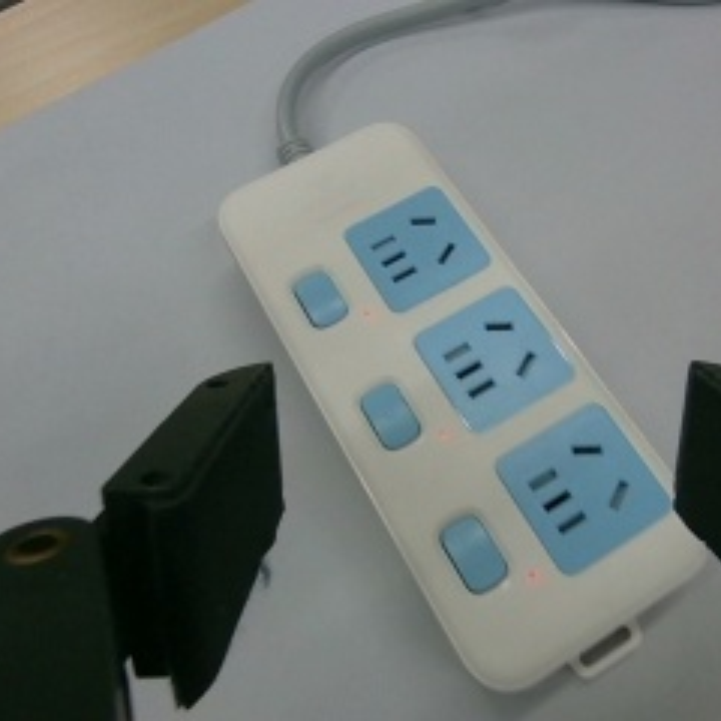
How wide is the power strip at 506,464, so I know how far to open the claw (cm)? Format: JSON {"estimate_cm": 6.9}
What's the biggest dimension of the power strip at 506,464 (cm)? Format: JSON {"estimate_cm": 17.6}
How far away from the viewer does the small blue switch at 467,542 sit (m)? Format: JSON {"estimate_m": 0.164}
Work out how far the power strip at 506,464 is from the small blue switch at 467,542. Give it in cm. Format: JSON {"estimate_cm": 2.3}
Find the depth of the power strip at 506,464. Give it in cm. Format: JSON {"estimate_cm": 17.1}
